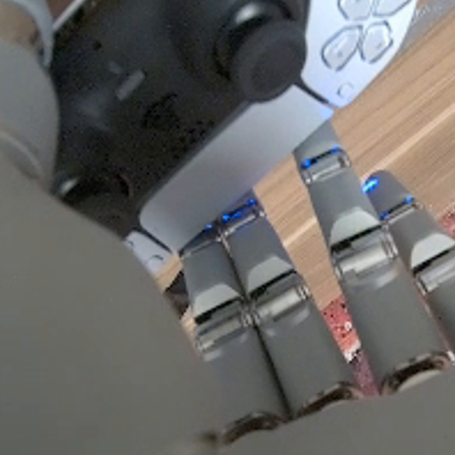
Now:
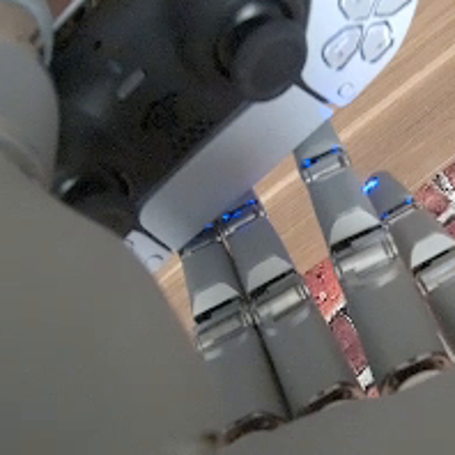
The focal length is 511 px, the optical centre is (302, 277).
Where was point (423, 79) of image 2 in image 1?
[450, 115]
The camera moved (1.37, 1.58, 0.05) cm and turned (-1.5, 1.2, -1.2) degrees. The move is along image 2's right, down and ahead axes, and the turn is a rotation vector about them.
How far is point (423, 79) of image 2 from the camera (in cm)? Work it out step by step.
In image 1: (450, 115)
Lens distortion: small, but non-square pixels can throw off triangulation
Depth: about 35.8 cm
